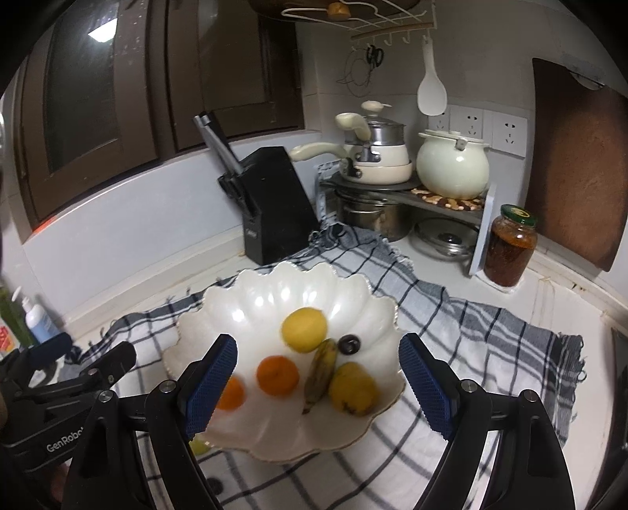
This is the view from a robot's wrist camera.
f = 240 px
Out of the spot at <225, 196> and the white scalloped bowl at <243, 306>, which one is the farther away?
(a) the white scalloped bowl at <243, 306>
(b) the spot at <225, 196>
(b) the spot at <225, 196>
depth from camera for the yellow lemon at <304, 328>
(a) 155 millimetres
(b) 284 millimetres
(b) 284 millimetres
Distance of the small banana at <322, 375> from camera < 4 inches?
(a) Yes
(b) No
(b) No
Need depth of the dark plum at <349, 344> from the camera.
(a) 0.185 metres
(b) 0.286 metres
(b) 0.286 metres
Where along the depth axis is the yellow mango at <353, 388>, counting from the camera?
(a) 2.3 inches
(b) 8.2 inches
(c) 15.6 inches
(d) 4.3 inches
(b) 8.2 inches
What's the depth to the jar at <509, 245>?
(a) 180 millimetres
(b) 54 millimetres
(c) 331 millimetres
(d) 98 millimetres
(c) 331 millimetres
